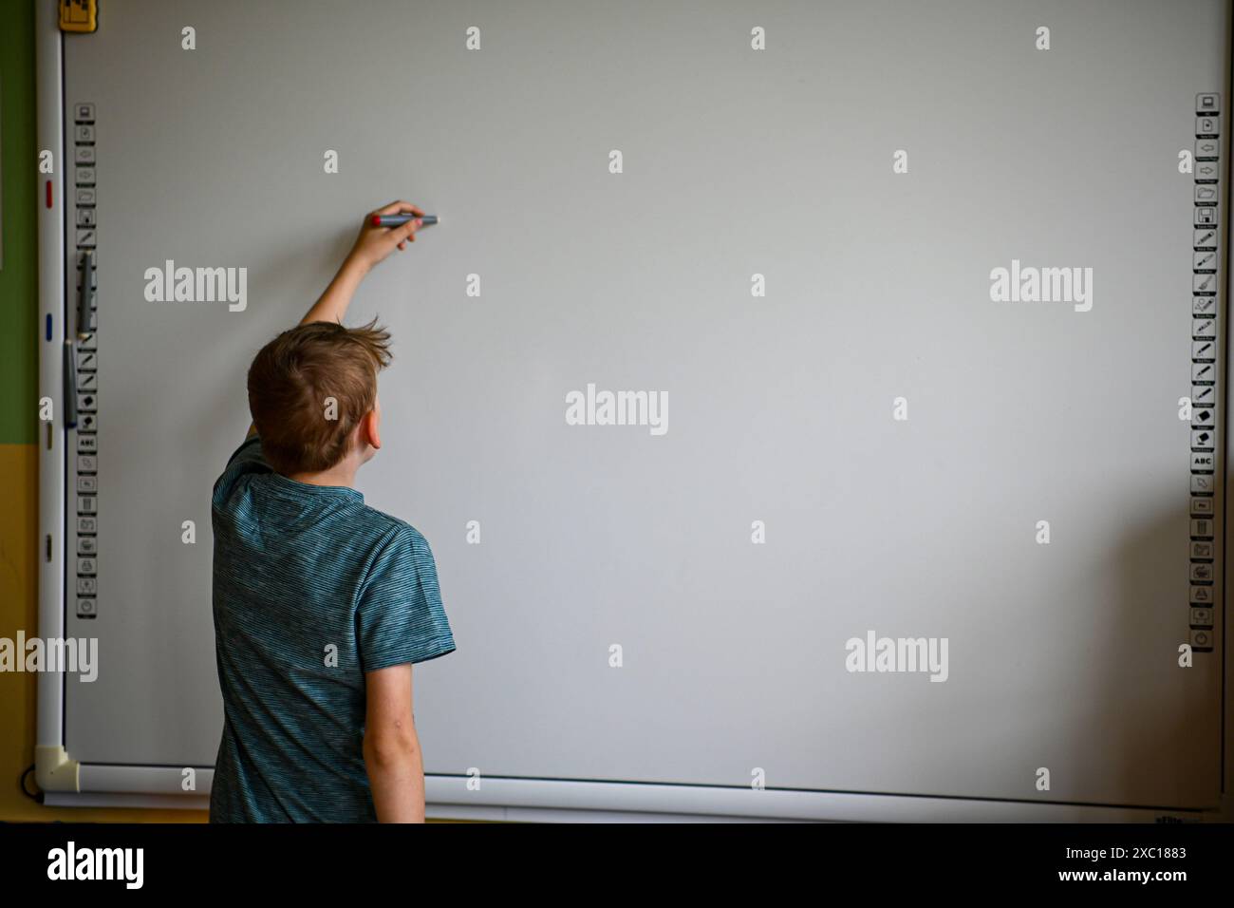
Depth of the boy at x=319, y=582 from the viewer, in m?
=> 1.36
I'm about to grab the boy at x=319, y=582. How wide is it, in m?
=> 0.29
